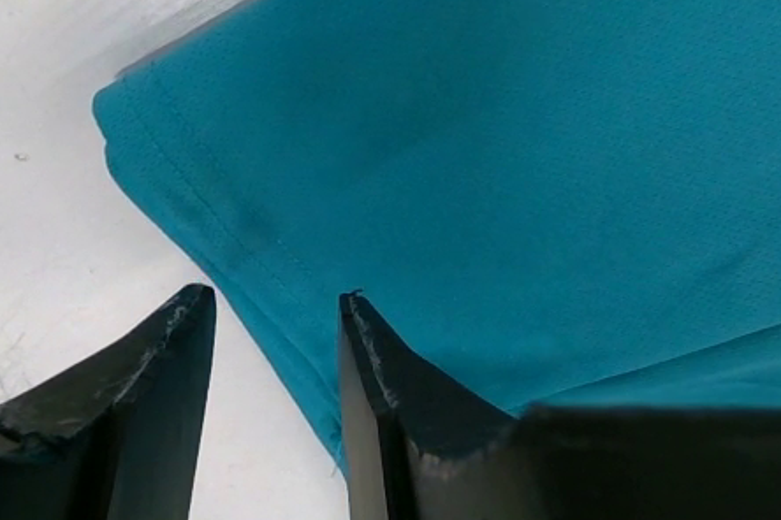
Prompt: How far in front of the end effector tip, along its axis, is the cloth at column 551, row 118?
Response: Around 4.0 cm

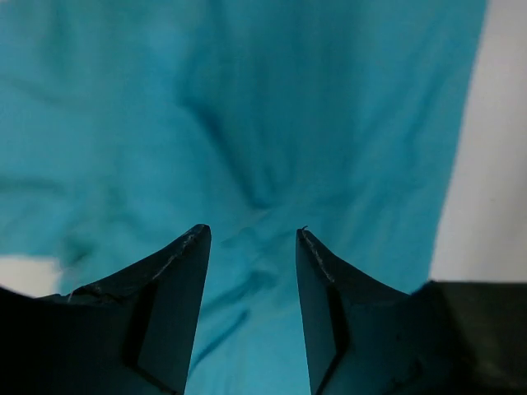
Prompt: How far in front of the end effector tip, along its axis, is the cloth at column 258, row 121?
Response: Around 9.5 cm

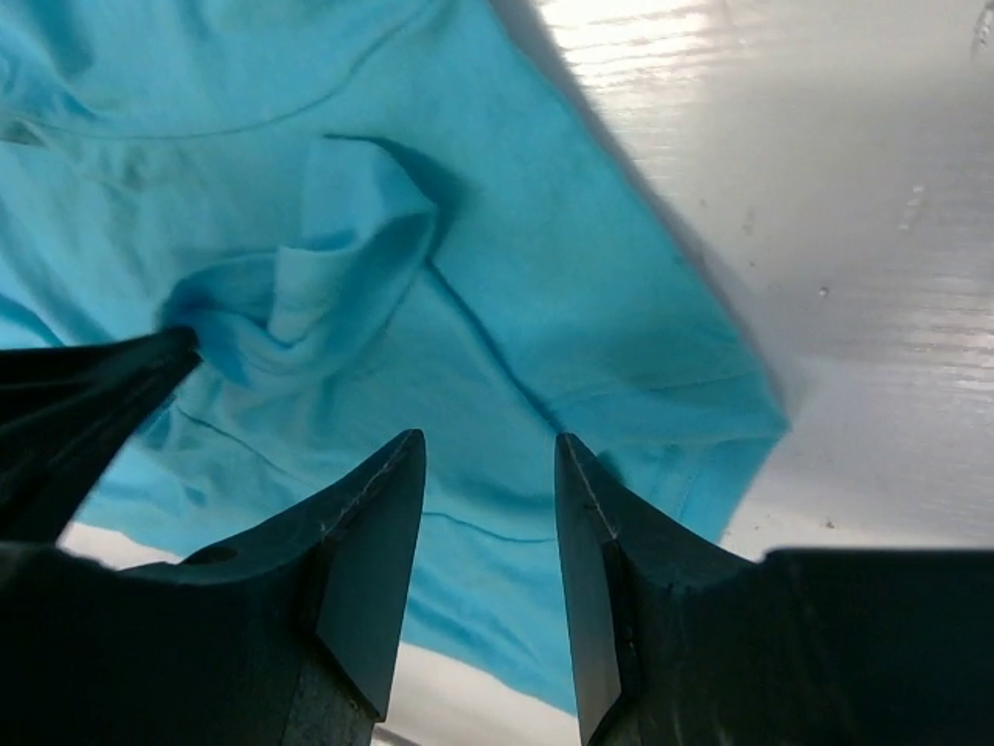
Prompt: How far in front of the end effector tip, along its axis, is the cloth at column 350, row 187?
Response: Around 6.5 cm

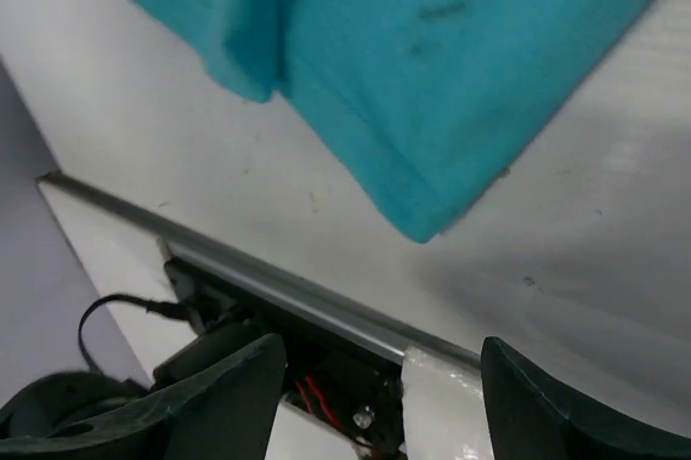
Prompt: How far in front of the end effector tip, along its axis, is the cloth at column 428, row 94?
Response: Around 5.5 cm

